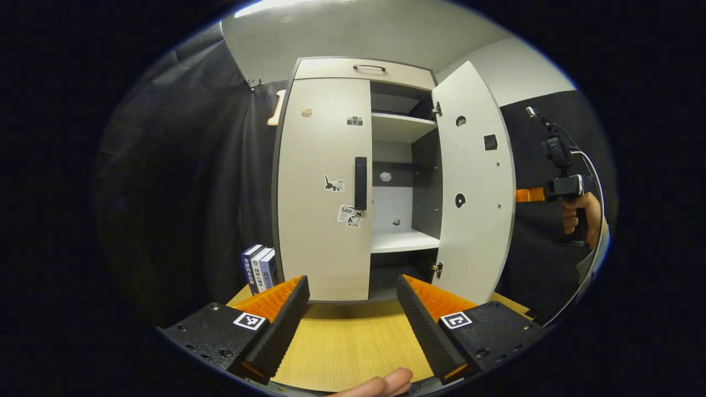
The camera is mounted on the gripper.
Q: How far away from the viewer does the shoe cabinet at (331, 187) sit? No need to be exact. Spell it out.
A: forty-five centimetres
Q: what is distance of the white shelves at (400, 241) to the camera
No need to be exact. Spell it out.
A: fifty-seven centimetres
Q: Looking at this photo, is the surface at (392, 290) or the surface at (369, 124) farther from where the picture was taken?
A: the surface at (392, 290)
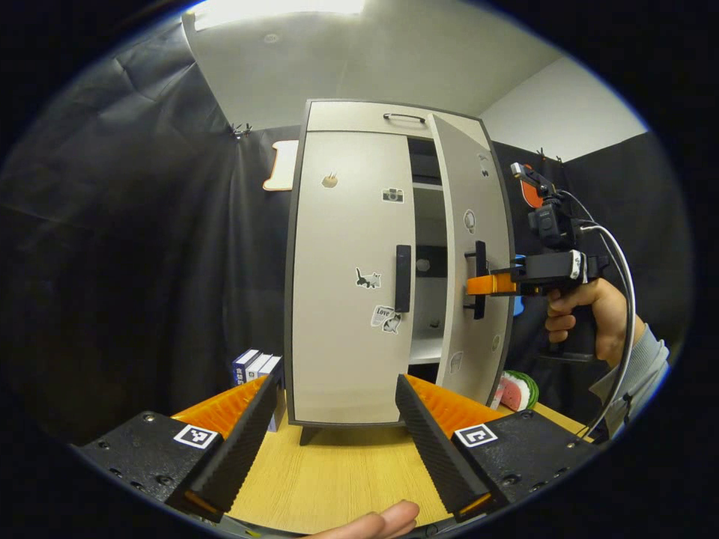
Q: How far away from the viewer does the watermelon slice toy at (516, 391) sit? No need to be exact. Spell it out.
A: sixty-one centimetres
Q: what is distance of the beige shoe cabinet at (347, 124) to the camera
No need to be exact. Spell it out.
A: fifty centimetres
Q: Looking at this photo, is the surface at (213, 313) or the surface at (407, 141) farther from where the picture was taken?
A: the surface at (213, 313)
